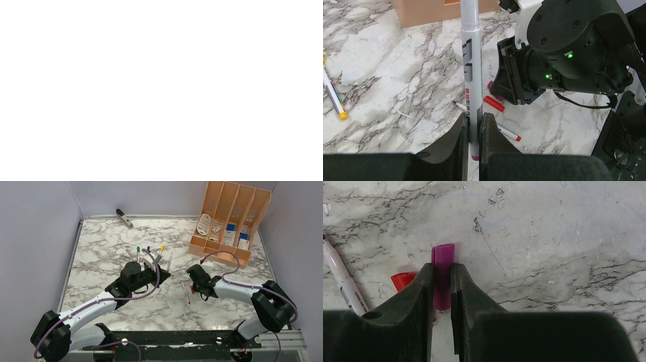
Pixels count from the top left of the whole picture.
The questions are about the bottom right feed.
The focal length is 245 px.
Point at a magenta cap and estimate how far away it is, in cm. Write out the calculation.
Location: (442, 257)
Edges: (438, 310), (443, 244)
Apparent span = √((443 - 438)² + (310 - 244)²) = 66 px
Actual span ≈ 4.1 cm
Depth = focal length × actual span / apparent span = 245 × 4.1 / 66 = 15.2 cm
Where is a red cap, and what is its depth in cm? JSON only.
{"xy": [403, 280], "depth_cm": 15.0}
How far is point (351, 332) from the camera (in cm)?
3.5
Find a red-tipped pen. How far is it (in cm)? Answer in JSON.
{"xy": [339, 274], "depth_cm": 15.4}
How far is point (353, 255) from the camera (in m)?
0.16
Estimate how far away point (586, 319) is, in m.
0.03
